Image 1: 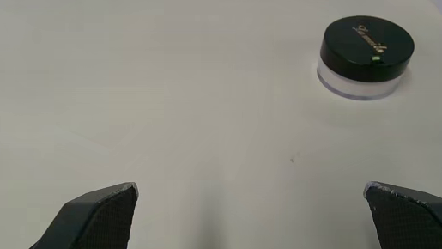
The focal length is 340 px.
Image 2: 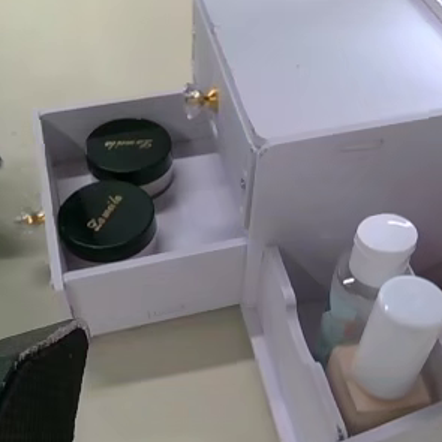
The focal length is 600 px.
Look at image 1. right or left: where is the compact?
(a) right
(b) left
a
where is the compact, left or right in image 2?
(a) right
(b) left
b
